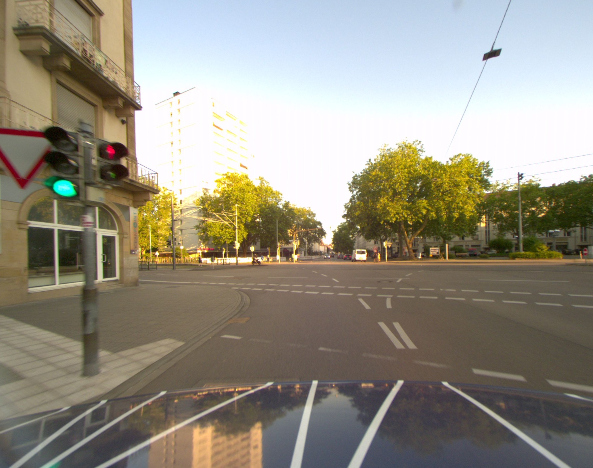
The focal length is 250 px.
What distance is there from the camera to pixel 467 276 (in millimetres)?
13254

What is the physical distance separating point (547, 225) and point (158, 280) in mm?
67662

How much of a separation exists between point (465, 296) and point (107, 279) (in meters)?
14.7

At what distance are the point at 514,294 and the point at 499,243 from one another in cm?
4823

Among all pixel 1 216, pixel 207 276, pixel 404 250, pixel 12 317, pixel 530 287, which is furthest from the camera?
pixel 404 250

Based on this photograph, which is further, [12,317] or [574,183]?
[574,183]

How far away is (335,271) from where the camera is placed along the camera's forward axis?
764 inches

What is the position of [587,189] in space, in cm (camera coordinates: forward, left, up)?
(4678, -5812, 884)

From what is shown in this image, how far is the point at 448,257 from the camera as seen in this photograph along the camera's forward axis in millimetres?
34596

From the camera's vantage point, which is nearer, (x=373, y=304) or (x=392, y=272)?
(x=373, y=304)

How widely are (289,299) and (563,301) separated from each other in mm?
8474

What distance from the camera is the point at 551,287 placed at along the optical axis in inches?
348

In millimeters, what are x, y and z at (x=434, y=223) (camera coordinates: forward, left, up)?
(47875, -27251, 2030)

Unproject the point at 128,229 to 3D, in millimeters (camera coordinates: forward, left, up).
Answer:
(12295, 7628, 130)

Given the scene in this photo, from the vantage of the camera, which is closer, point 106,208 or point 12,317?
point 12,317

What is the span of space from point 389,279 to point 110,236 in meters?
13.4

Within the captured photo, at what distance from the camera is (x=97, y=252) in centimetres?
1261

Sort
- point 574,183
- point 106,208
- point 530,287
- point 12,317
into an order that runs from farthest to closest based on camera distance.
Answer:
point 574,183 > point 106,208 > point 530,287 > point 12,317

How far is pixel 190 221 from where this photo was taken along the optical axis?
70.5m

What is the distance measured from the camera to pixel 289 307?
7.95 m

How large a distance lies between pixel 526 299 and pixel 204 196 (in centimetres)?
6855

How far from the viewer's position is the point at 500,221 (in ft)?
199

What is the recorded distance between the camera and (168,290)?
39.4 ft
